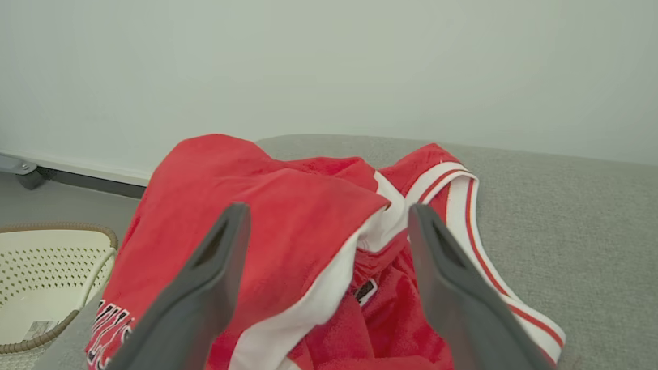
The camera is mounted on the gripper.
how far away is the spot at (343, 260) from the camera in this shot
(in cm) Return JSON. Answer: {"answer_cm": 14.3}
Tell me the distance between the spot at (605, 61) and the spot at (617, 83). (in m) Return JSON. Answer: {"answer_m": 0.030}
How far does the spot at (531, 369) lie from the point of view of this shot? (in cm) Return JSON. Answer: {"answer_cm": 6.5}
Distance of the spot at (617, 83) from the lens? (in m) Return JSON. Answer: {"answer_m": 0.406}
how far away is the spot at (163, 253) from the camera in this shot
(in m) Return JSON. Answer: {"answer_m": 0.166}
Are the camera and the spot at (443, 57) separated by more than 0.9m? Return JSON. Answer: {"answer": false}
